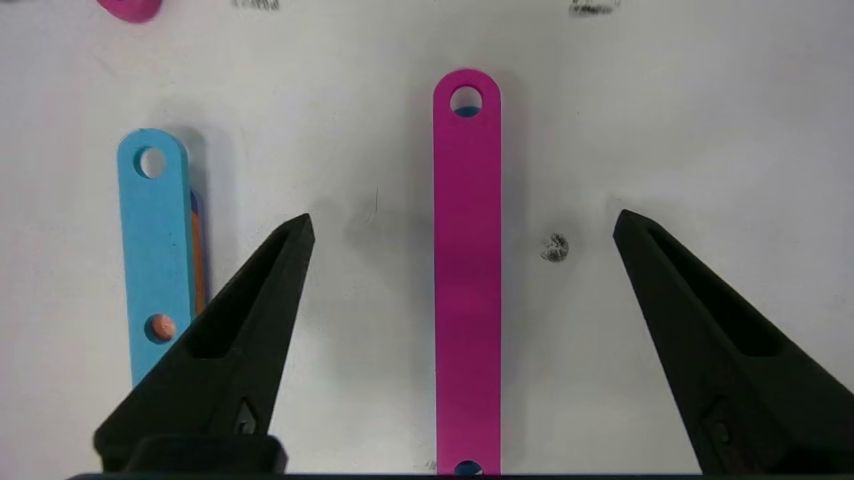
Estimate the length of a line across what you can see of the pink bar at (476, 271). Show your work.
Physical size: about 1.9 cm
Opposite edges: (434, 271), (501, 271)
Size in the image = 501 - 434 = 67 px
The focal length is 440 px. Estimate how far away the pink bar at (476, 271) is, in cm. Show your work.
Distance from the camera = focal length * physical size / size in the image = 440 * 1.9 / 67 = 12.5 cm
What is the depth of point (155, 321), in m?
0.13
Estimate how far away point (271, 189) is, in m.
0.14
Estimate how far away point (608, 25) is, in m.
0.13
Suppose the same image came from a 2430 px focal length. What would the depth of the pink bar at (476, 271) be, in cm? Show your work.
Distance from the camera = focal length * physical size / size in the image = 2430 * 1.9 / 67 = 68.9 cm
